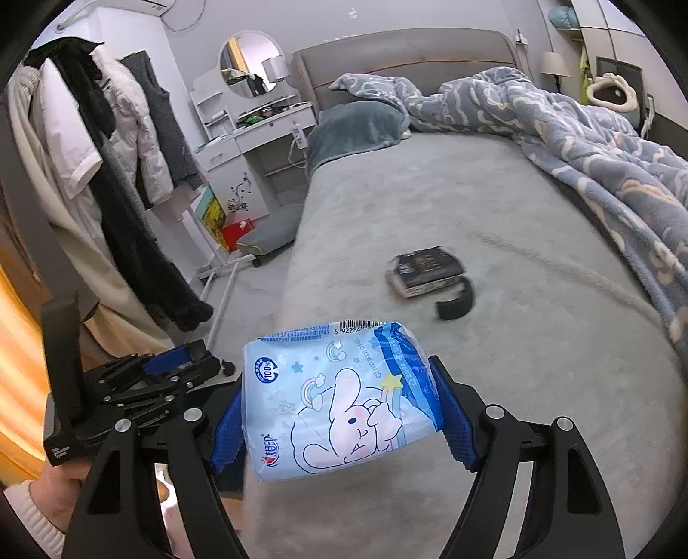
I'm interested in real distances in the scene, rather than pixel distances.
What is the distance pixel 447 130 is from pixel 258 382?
101.9cm

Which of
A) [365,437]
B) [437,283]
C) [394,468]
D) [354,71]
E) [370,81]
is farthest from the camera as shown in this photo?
[354,71]

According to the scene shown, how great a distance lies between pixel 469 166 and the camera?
19.39 inches

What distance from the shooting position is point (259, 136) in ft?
4.236

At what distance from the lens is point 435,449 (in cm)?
15.2

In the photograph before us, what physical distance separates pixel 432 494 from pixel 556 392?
0.396 ft

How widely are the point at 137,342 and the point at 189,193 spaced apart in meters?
0.701

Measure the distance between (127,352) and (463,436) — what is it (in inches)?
30.55

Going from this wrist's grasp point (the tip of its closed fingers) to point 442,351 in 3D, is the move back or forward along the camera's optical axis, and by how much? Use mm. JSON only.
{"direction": "forward", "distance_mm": 83}

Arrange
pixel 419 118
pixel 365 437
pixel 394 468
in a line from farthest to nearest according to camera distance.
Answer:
pixel 419 118 → pixel 394 468 → pixel 365 437

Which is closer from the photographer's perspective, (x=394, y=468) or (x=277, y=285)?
(x=394, y=468)

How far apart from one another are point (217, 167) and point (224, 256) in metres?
0.569

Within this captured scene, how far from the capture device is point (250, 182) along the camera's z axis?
1.474m

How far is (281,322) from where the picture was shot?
1.070ft

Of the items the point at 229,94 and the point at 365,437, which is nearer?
the point at 365,437

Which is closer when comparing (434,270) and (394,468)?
(394,468)

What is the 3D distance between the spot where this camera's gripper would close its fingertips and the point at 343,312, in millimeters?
157

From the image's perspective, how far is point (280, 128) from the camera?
1.277 m

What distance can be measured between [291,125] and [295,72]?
41.0 centimetres

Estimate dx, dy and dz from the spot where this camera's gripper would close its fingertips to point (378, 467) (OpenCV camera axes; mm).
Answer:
(23, 89, 26)

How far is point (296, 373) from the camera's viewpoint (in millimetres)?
92

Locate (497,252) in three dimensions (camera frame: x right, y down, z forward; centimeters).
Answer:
(18.5, -4.5, 27.9)

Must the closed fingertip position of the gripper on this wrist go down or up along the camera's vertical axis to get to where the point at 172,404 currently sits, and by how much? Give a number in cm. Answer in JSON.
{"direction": "down", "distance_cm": 3.7}

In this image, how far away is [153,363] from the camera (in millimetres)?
191

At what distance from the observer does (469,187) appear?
0.420 m

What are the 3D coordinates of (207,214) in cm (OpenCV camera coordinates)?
(-81.6, -45.3, 139.4)

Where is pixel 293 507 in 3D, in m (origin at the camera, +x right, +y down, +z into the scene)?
(-0.038, 0.164, 0.146)
